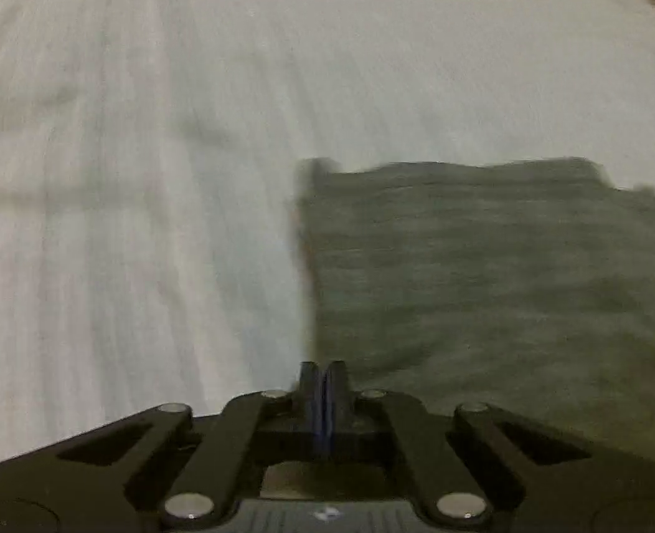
Q1. Say whether the point at (x=587, y=310) sits closer to the lens than the point at (x=132, y=283) does.
A1. No.

Q2. How far from the camera would you say the point at (x=464, y=247) is, in centimeters? Digits only.
A2. 18.9

Q3. So how far away from us is the point at (x=47, y=374) in this picture, in centimeters? Digits only.
A3. 12.2

Q4. From the camera's point of view, is the point at (x=114, y=368) more than 5 cm away?
A4. Yes.

Q5. Let me know the depth of the point at (x=73, y=327). [centimeters] Digits only.
A5. 13.5

